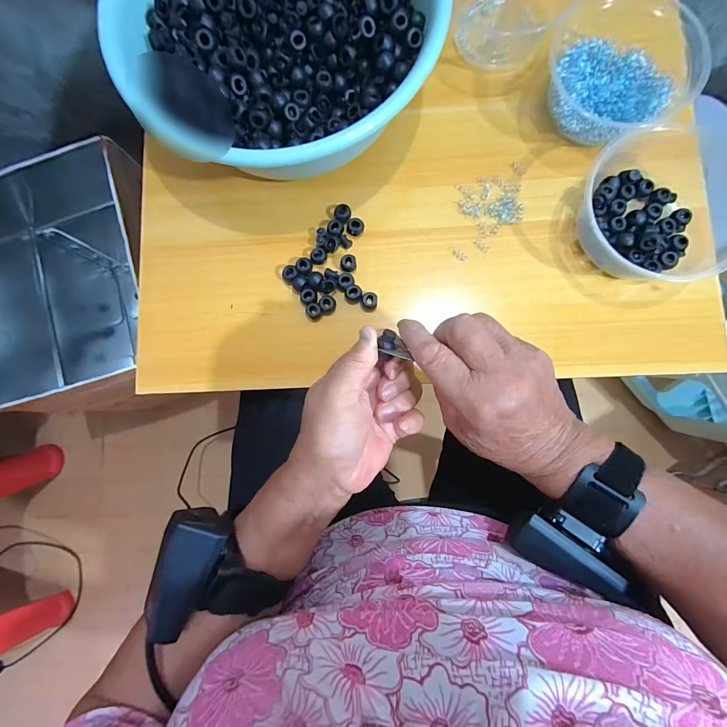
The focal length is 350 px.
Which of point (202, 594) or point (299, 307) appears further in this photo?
point (299, 307)

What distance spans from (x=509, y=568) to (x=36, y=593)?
119.2 centimetres

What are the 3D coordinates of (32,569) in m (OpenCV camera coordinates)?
(-0.809, 0.505, 0.867)

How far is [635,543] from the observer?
0.224m

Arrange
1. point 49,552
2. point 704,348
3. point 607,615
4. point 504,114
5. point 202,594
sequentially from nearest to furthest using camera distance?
point 607,615 → point 202,594 → point 704,348 → point 504,114 → point 49,552

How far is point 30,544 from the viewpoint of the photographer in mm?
870

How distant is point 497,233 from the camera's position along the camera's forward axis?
0.368 m

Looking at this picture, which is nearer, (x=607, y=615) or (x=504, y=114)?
(x=607, y=615)

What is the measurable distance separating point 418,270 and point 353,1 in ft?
0.796

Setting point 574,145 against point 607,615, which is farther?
point 574,145

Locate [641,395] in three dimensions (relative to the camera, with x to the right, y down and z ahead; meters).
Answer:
(0.628, 0.071, 0.801)

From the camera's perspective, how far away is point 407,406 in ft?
0.873

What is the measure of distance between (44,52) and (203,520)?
88.4 cm

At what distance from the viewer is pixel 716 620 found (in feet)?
0.674

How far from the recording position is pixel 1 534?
2.854ft

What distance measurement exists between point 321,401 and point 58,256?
0.872 metres

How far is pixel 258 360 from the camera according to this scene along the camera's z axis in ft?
1.213

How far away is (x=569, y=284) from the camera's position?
361 mm

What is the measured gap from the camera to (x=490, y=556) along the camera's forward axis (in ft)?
0.846

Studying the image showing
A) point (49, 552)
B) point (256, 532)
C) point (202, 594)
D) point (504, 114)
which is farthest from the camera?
point (49, 552)

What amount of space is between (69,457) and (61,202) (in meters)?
0.596

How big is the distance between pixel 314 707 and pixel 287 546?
0.328 feet

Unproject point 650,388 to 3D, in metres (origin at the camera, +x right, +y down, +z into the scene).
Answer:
(0.676, 0.058, 0.836)
